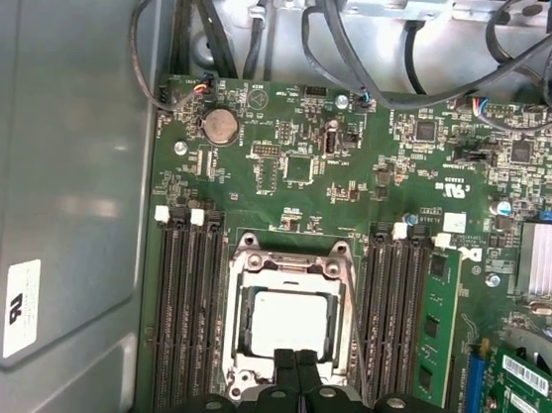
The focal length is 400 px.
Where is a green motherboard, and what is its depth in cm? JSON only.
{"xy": [430, 194], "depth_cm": 23.5}
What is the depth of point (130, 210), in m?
0.218
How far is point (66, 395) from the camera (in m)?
0.169
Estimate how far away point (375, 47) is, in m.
0.246
